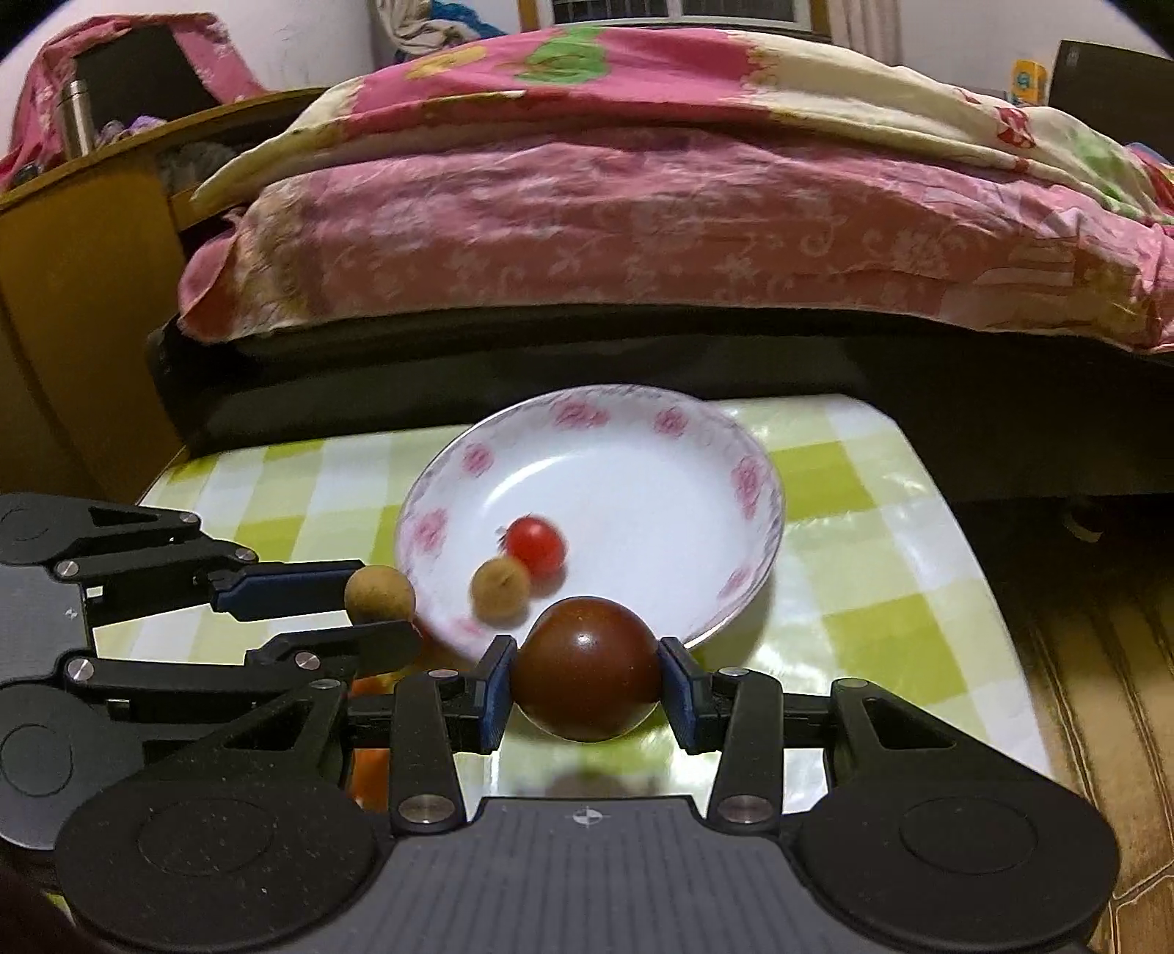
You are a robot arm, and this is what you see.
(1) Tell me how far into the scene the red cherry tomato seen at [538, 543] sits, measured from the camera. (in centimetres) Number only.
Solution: 23.9
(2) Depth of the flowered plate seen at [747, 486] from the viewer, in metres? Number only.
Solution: 0.251
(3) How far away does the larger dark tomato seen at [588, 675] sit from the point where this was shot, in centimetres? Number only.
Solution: 12.3
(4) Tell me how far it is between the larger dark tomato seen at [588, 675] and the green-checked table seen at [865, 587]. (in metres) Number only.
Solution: 0.165
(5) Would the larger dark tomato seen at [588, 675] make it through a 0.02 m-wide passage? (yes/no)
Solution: no
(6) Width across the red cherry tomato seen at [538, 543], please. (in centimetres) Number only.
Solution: 2.1
